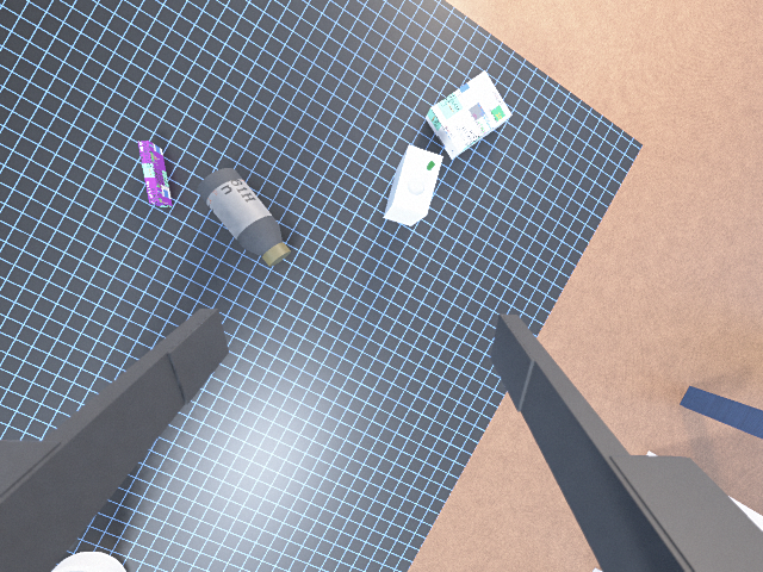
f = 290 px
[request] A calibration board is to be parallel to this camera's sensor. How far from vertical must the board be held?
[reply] roughly 83°
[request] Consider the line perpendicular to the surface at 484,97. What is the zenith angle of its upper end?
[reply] roughly 0°
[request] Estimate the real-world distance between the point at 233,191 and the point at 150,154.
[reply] roughly 10.3 centimeters
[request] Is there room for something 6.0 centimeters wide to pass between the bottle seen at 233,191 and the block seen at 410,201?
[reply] yes
